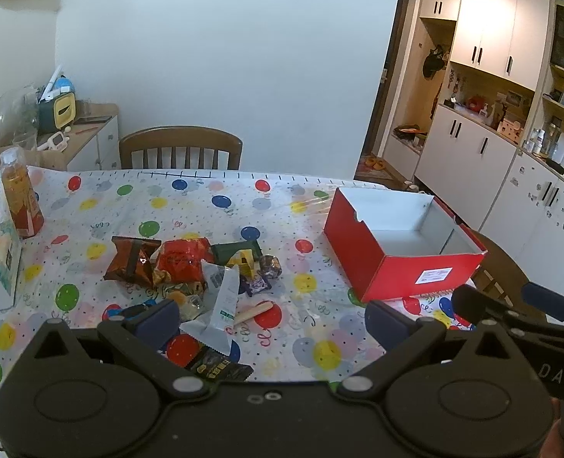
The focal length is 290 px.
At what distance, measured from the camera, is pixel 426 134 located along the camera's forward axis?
8.354ft

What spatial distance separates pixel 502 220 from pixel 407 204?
5.463 ft

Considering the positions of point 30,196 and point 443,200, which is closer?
point 30,196

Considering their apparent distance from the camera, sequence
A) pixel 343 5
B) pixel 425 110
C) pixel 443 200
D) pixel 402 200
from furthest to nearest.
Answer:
pixel 425 110
pixel 443 200
pixel 343 5
pixel 402 200

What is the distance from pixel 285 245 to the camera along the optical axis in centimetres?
54.3

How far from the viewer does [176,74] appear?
3.503ft

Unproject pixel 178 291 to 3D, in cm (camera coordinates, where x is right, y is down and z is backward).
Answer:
(-14.3, 8.6, -37.3)

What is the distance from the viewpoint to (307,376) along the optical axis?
0.334 metres

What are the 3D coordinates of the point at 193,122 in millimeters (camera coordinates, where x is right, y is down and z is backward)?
(-408, -494, -1227)

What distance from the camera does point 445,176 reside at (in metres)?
2.212

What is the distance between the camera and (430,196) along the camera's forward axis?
0.618m

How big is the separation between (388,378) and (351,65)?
1.449 meters

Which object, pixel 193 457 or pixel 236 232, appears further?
pixel 236 232

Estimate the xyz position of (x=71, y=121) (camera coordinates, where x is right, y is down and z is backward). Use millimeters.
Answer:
(-852, -446, -878)

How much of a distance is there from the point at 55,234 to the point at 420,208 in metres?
0.805

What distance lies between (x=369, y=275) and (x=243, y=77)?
1086 millimetres

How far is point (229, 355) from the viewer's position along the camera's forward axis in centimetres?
34.1

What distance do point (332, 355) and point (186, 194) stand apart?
0.466 meters

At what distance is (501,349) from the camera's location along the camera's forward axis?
0.212 ft

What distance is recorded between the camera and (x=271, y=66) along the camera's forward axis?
1147 mm

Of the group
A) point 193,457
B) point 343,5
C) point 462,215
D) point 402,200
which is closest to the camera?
point 193,457

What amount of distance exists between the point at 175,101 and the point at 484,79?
254.2 cm

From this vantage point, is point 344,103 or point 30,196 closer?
point 30,196
